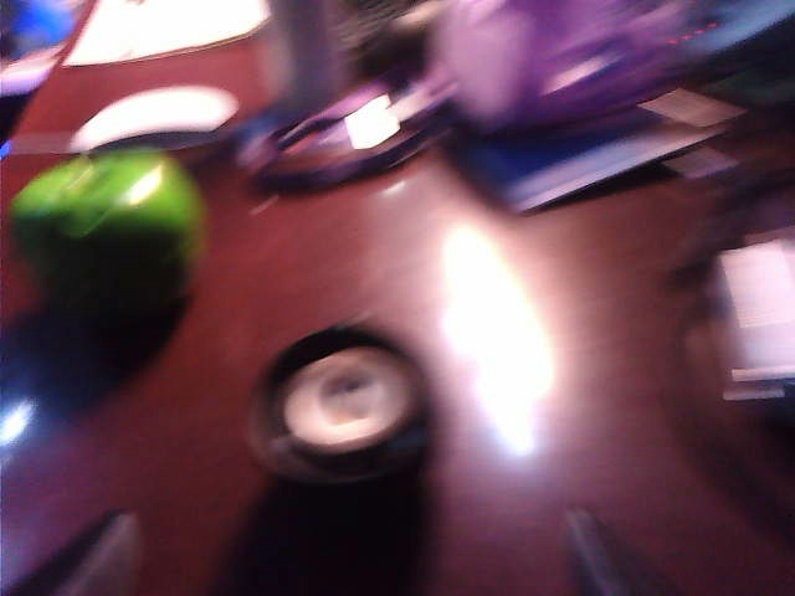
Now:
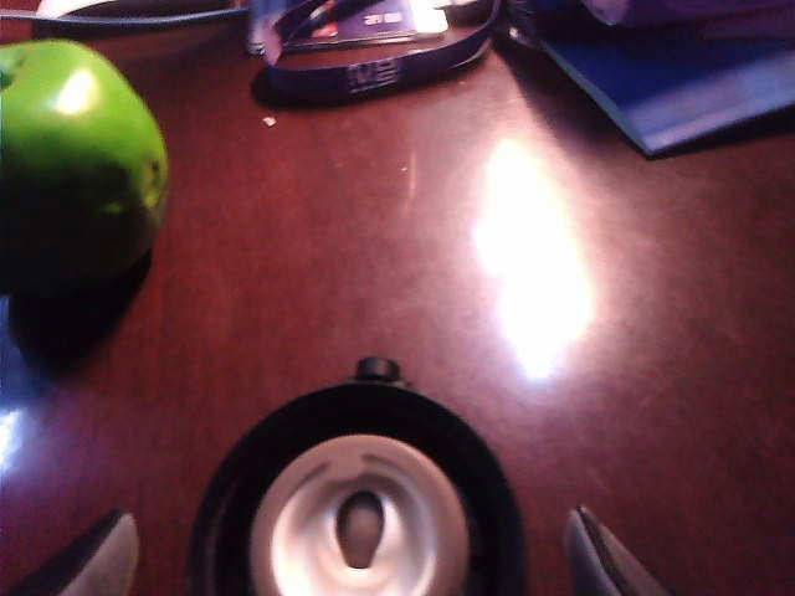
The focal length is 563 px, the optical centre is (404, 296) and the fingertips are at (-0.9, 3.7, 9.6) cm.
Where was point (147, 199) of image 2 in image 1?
[188, 254]
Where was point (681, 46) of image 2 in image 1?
[547, 142]
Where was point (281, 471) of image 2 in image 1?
[300, 376]
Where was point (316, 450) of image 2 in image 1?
[320, 363]
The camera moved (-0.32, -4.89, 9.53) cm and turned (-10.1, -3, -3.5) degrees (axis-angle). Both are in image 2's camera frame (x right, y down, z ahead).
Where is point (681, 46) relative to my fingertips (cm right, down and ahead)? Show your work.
Same point in image 1: (547, 142)
Lens distortion: small
Corrected for the turn = (547, 142) rotated by (10.1, 3, 3.5) degrees = (603, 36)
Shift in x = 603 - 681 = -78 px
Pixels from centre = 603 - 404 = 199 px
Depth = (focal length · move right - pixels from centre · move ahead) / shift = (563 · (-0.32) - 199 · 9.53) / (-78) = (-180.16 - 1896.47) / (-78) = -2076.63 / (-78) = 26.6 cm
Right of the camera = (x - centre x) · depth / focal length = (681 - 404) · 26.6 / 563 = 13.1 cm
Down from the camera = (y - centre y) · depth / focal length = (46 - 296) · 26.6 / 563 = -11.8 cm
Offset = (right, down, depth) - fingertips = (13.1, -11.8, 26.6) - (-0.9, 3.7, 9.6) = (14.0, -15.5, 17.0) cm
Is that point where the fingertips would close? no
